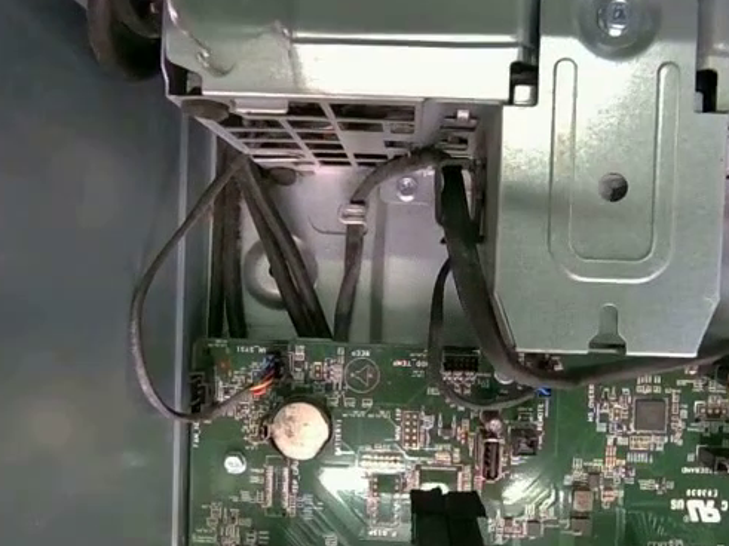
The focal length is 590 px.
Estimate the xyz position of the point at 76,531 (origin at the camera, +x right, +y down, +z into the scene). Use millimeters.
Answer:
(-70, 64, 147)

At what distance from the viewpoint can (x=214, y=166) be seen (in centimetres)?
21.1

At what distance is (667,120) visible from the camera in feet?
0.392

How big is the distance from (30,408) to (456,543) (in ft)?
0.308

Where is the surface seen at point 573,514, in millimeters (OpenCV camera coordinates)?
(74, 86, 201)

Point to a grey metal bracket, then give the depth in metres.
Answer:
(602, 189), 0.122 metres

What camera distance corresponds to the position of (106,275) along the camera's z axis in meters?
0.158

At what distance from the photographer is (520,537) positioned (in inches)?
7.97

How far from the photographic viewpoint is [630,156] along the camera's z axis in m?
0.120

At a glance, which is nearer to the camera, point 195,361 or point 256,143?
point 256,143

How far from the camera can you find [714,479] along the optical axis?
0.197 metres

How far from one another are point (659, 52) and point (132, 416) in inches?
6.56

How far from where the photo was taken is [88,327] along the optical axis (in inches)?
5.93

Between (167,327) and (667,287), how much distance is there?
14.9cm

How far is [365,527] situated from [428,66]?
0.518 feet

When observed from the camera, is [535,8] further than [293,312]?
No

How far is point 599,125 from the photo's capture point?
0.121 metres

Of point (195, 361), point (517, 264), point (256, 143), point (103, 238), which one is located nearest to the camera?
point (517, 264)
